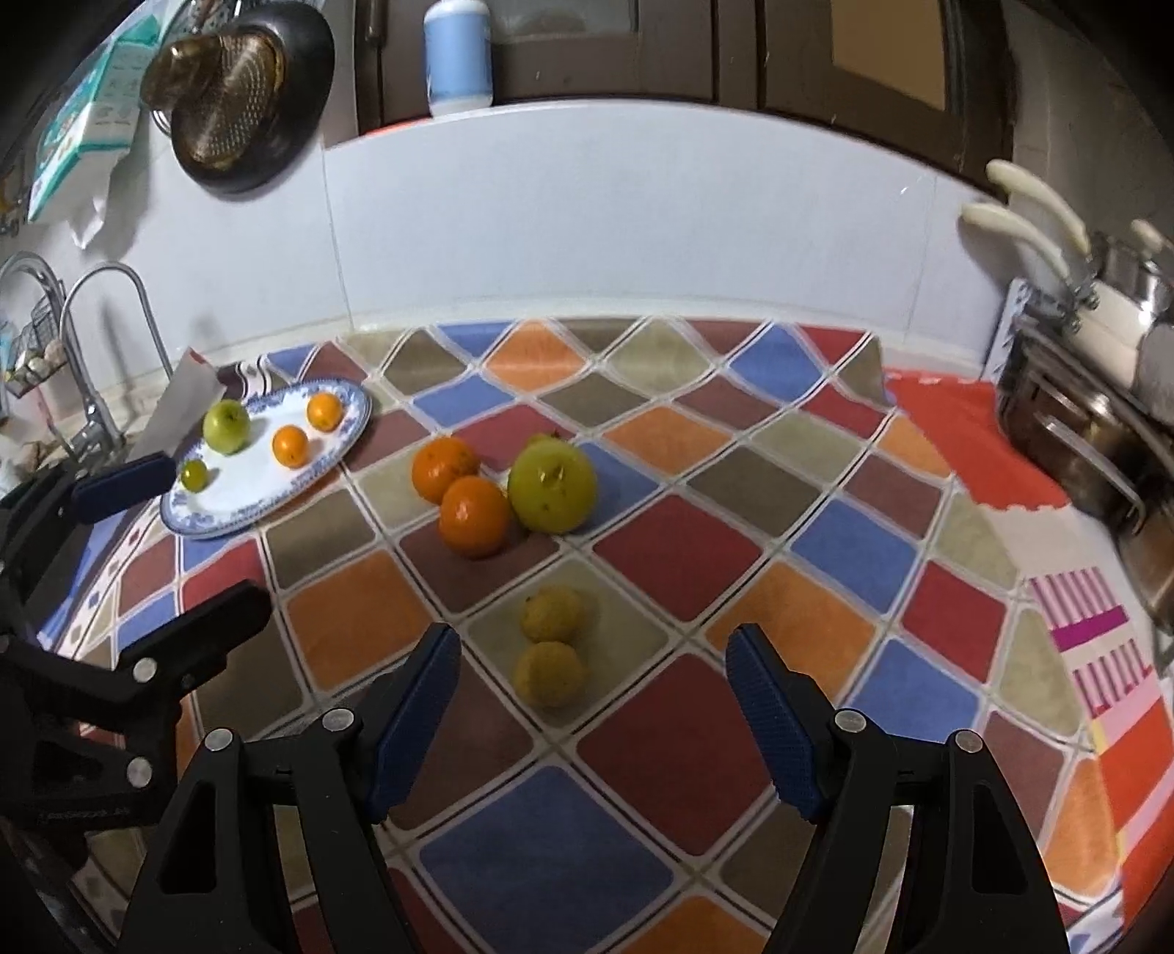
Input: Out of the small yellow fruit at (548, 674) and the smaller orange at (291, 445), which one is the farther away?
Output: the smaller orange
Input: need width of the small yellow fruit at (548, 674)
Measure in centimetres.
Output: 2.7 cm
Input: I want to know how far the small yellow fruit at (548, 674) is from the smaller orange at (291, 445). Measure in centimetres.
Output: 26.1 cm
